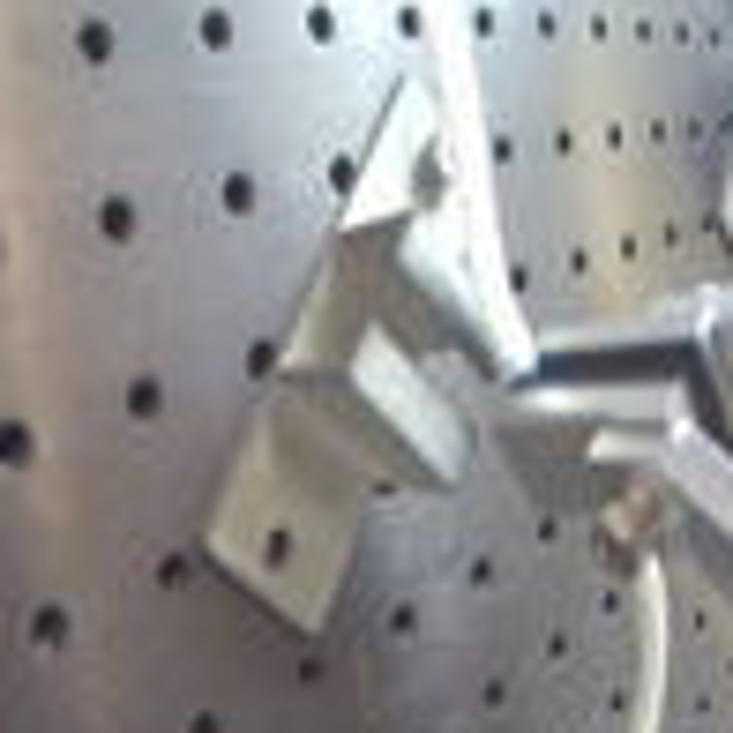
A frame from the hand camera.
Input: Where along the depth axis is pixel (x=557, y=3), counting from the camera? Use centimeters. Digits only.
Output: 20.8
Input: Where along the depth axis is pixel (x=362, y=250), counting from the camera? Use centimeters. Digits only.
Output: 14.8
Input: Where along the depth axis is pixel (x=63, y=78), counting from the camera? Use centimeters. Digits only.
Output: 12.8
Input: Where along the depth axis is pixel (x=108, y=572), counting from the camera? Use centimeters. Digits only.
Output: 13.1
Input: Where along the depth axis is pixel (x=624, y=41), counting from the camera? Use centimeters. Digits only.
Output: 22.7
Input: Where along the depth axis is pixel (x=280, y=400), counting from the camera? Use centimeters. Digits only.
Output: 14.9
